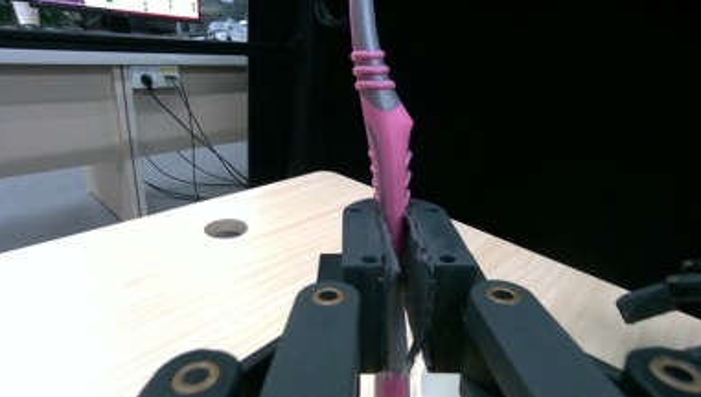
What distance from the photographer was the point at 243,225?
486 mm

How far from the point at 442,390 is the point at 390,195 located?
0.125 meters

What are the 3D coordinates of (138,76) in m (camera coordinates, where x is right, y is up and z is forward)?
(-0.764, 0.443, 1.449)

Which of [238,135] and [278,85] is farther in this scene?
[238,135]

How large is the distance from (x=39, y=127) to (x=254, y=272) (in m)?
1.328

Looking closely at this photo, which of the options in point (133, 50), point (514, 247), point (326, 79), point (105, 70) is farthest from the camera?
point (105, 70)

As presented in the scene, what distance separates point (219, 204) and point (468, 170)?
0.521 meters

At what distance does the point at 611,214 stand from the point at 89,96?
1.558m

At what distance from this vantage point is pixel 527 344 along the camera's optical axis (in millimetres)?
57

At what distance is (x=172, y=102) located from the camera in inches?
62.64

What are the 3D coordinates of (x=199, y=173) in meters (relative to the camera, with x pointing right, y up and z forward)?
(-0.719, 0.119, 1.912)

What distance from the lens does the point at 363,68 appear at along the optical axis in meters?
0.093

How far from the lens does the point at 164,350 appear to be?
291mm

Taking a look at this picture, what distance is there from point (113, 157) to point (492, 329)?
1.716m

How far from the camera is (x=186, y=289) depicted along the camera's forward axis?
360 millimetres

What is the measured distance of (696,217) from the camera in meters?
0.590

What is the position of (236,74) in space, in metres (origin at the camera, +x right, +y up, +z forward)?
(-0.501, 0.547, 1.765)

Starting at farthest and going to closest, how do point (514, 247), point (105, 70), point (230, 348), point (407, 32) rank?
point (105, 70)
point (407, 32)
point (514, 247)
point (230, 348)

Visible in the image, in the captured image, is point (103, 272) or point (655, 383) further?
point (103, 272)

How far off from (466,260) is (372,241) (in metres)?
0.020

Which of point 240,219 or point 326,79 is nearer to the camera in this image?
point 240,219

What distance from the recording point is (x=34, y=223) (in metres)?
1.699

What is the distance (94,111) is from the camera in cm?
140.2
